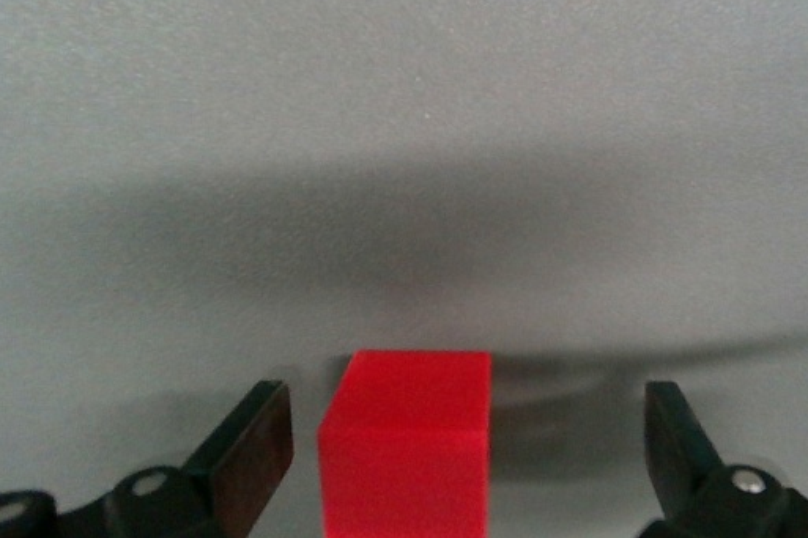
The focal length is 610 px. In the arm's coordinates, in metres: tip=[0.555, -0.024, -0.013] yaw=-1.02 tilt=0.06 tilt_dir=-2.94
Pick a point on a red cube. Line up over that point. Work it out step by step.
Red cube: at (408, 455)
Spot straight below the gripper: (455, 411)
Error right in the picture ≈ -0.005 m
Error up in the picture ≈ 0.016 m (measured in the arm's xy plane; from this camera angle, the point appears below the landing spot)
Picture right, in the arm's axes = (cos(yaw), sin(yaw)) = (cos(-1.02), sin(-1.02)) = (0.523, -0.852)
Picture up, in the arm's axes = (-sin(yaw), cos(yaw)) = (0.852, 0.523)
Move = error right * picture right + error up * picture up = -0.005 * (0.523, -0.852) + 0.016 * (0.852, 0.523) = (0.011, 0.013) m
New position = tip + move = (0.555, -0.024) + (0.011, 0.013) = (0.566, -0.011) m
Length of the move = sqrt(0.011^2 + 0.013^2) = 0.017 m
Lined up before moving (within 0.02 m)? 0.017 < 0.02, so yes
